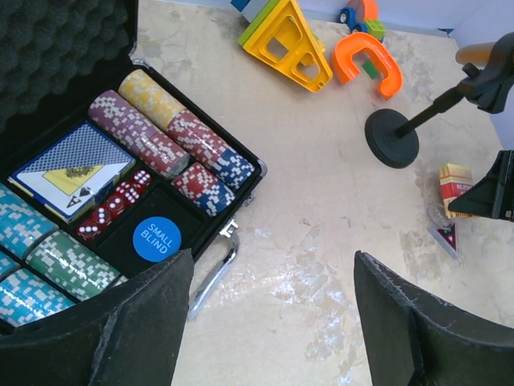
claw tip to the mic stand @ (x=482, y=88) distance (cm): 39.4
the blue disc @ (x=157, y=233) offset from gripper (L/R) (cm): 13.8 to the left
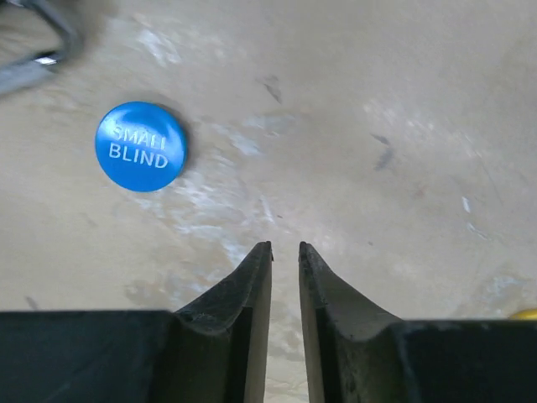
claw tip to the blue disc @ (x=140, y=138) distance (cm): 11.5
